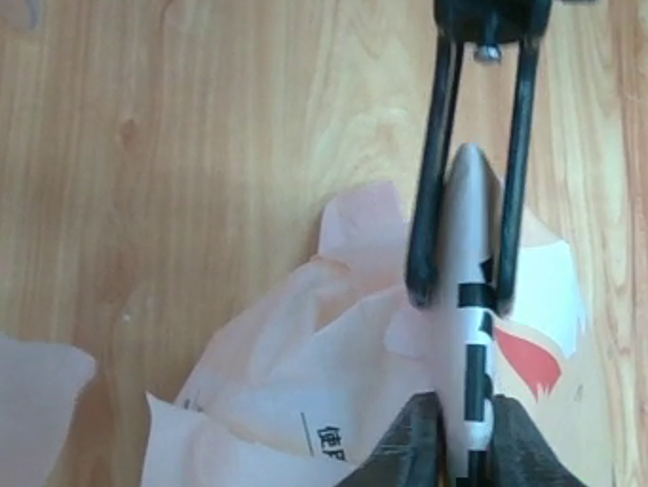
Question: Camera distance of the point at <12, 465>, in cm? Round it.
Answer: 27

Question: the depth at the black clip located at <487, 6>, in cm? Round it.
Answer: 11

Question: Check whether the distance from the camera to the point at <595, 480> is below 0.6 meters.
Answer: yep

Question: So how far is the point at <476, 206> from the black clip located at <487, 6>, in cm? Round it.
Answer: 3

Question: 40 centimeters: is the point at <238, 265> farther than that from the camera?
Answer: nope

